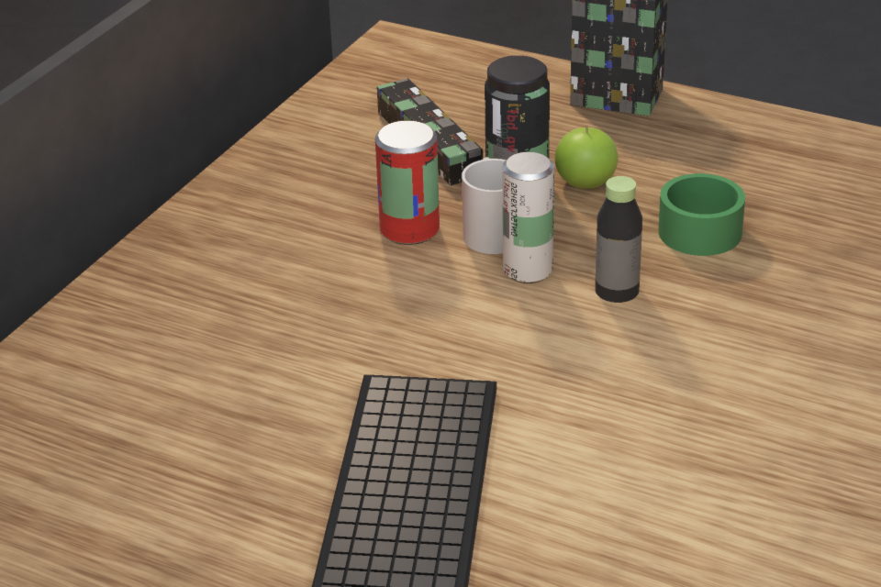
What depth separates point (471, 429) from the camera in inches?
65.46

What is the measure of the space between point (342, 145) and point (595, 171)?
32.0 cm

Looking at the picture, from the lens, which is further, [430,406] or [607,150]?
[607,150]

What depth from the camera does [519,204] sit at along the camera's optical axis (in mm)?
1825

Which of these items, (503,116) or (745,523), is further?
(503,116)

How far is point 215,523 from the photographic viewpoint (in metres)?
1.592

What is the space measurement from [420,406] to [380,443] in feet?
0.211

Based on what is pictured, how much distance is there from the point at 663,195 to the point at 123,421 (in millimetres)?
628

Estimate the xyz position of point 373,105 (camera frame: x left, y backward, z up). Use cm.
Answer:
(8.3, -220.6, 23.1)

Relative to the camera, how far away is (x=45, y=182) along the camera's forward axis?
1.967 meters

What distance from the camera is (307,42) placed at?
7.919ft

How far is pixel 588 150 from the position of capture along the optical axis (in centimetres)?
199.2

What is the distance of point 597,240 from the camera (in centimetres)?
182.8

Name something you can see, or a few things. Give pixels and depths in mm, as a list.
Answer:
- can [407, 182]: 1899 mm

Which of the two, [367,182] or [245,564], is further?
[367,182]

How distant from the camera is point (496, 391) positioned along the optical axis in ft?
5.663

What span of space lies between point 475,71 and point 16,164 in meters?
0.629

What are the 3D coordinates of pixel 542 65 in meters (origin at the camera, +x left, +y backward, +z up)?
(-0.112, -1.960, 0.250)
